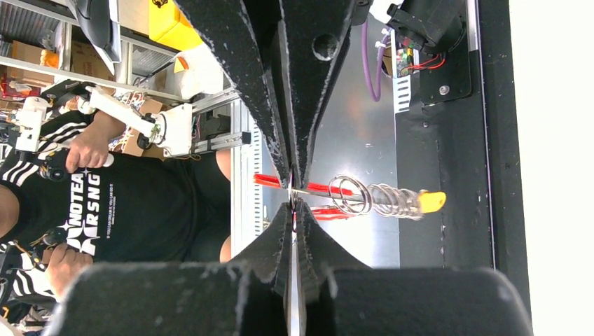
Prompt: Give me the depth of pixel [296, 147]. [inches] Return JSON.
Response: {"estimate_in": 5.3}

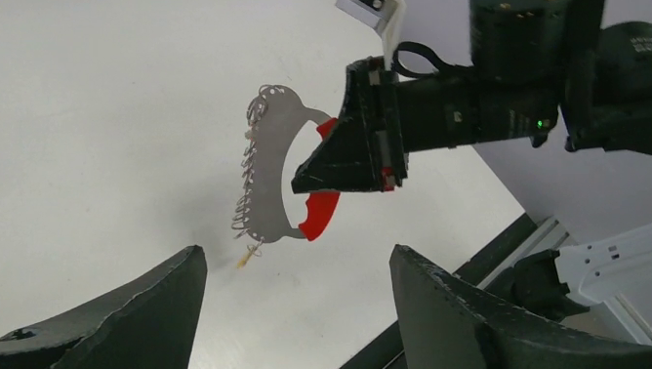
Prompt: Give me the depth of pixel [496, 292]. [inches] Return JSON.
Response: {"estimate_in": 24.7}

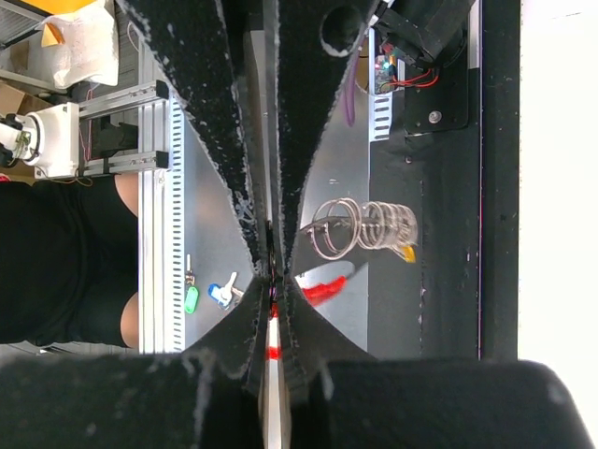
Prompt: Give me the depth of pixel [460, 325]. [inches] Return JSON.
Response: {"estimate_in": 18.3}

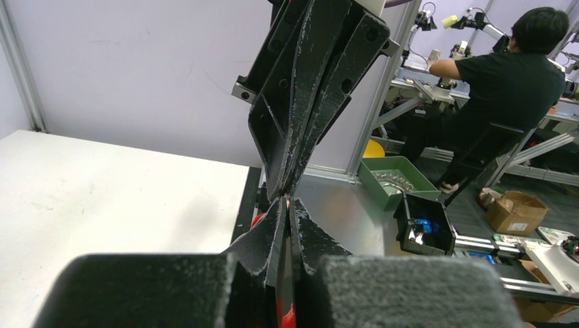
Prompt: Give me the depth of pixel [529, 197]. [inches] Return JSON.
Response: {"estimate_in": 91.4}

